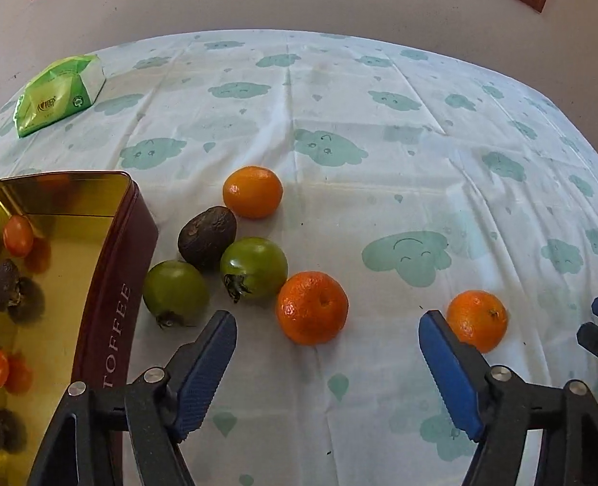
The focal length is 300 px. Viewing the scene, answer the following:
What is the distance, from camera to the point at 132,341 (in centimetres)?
14.8

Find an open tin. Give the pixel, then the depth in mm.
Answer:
(115, 333), 129 mm

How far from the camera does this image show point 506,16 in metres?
0.499

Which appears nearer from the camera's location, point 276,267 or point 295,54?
point 276,267

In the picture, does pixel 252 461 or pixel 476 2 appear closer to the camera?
pixel 252 461

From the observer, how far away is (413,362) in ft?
0.502

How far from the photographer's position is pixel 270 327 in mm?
161

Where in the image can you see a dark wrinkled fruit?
(208, 236)

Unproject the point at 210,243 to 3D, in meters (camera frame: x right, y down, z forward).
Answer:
(-0.050, 0.000, 0.163)

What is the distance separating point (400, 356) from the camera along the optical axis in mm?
155

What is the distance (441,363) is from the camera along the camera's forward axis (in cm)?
8.0

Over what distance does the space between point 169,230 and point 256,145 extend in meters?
0.107

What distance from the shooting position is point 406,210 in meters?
0.217

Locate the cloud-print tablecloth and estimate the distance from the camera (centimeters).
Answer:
[427, 150], 26.4 centimeters

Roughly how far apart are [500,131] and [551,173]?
95 millimetres

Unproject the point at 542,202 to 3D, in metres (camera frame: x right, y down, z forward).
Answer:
(0.268, -0.044, 0.244)

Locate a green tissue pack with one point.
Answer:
(60, 95)

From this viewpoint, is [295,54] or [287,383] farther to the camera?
[295,54]

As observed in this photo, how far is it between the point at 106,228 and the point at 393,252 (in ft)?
0.691

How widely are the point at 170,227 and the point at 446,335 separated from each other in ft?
0.593

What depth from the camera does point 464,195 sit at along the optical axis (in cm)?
23.3
